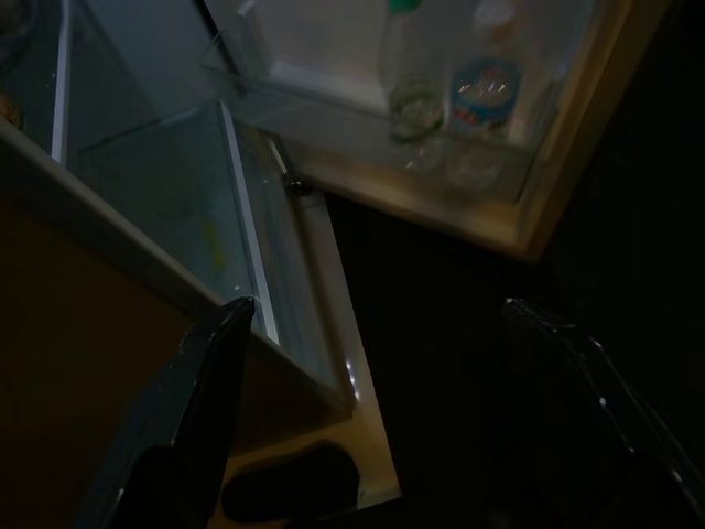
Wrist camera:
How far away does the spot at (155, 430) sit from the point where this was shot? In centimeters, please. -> About 6.7 centimeters.
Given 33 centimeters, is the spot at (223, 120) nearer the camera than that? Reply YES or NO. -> NO
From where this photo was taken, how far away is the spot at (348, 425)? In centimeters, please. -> 69.0 centimeters, roughly.
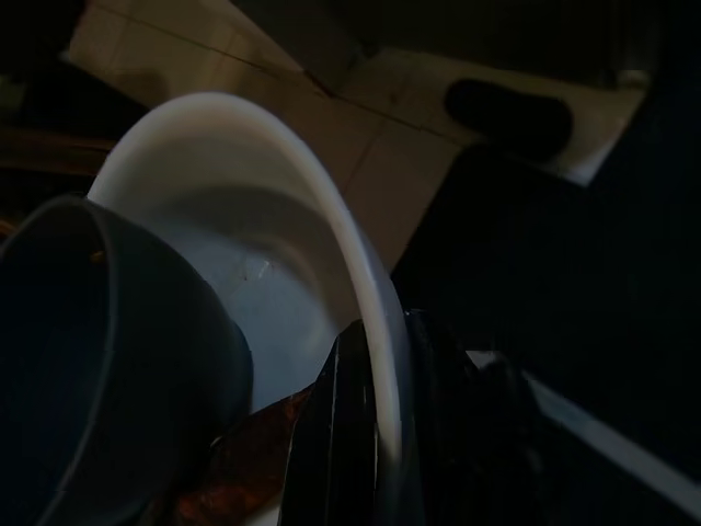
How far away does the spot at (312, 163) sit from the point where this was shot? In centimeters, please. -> About 8.8 centimeters.
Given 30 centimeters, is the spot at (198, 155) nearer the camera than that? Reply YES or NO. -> YES
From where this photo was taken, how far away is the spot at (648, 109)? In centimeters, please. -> 58.6 centimeters, roughly.
